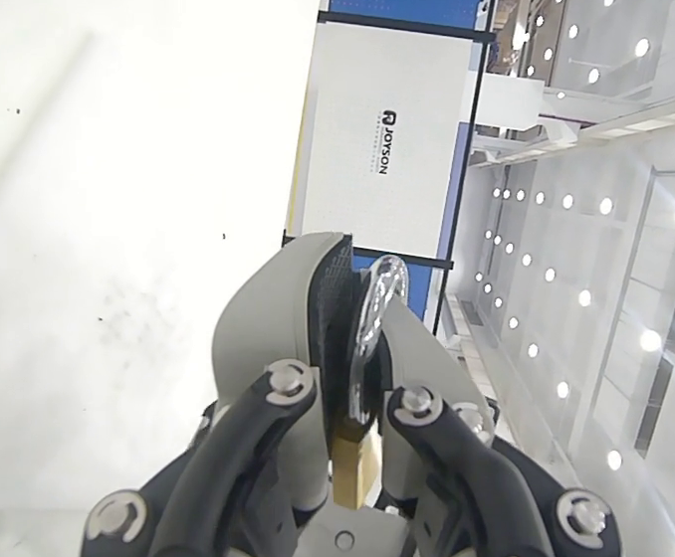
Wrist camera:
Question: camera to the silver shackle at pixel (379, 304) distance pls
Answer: 121 mm.

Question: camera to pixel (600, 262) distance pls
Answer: 5023 mm.

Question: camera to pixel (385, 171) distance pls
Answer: 2925 mm.

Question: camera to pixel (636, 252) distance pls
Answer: 4501 mm.

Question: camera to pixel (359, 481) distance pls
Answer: 120 mm.

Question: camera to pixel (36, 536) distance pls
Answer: 245 mm.

